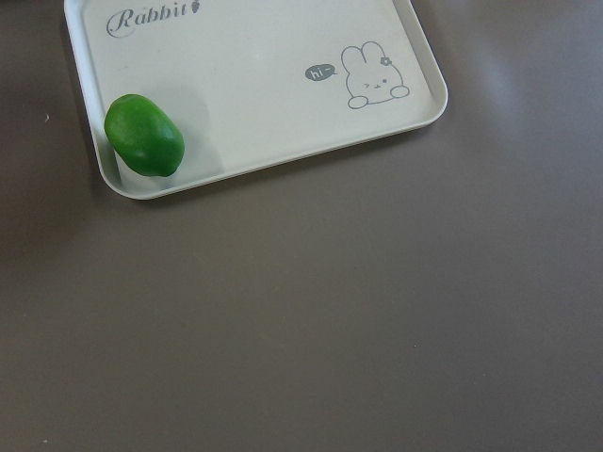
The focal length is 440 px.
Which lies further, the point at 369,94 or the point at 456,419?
the point at 369,94

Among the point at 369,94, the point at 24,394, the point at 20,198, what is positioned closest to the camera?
the point at 24,394

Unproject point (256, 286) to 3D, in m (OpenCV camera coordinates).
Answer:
(-0.036, 0.047, 0.353)

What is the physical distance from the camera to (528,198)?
392 mm

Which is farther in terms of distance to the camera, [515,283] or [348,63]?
[348,63]

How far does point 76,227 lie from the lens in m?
0.352

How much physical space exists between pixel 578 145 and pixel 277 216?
29.1 cm

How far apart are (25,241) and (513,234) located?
0.404 metres

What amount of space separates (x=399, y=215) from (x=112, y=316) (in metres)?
0.246

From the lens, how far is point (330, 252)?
0.365 meters

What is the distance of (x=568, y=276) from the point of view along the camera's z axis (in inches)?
14.88

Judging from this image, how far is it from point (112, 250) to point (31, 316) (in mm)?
76

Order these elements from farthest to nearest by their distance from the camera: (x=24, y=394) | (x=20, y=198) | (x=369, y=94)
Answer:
(x=369, y=94) → (x=20, y=198) → (x=24, y=394)

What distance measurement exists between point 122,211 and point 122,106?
0.083m

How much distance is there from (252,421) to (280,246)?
5.35 inches

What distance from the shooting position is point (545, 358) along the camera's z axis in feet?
1.179

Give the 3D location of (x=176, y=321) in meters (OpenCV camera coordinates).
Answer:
(-0.097, 0.072, 0.341)

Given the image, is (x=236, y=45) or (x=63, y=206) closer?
(x=63, y=206)

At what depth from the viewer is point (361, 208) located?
37.6 cm

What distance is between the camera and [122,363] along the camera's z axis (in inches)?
13.01

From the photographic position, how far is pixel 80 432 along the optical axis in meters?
0.317

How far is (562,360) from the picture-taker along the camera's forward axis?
1.181 feet

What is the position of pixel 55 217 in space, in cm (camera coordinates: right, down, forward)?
(-19.9, -0.9, 35.2)
